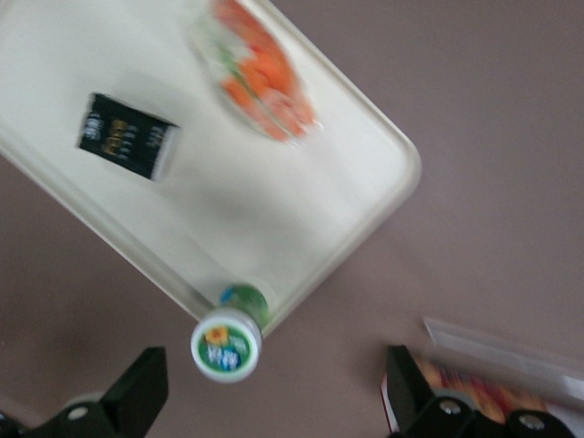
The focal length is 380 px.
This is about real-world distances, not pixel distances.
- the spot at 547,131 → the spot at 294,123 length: 0.233 m
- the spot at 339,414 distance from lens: 0.401 m
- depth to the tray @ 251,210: 0.368 m
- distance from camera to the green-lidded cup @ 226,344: 0.303 m
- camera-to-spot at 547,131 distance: 0.338 m
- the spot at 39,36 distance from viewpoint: 0.354 m
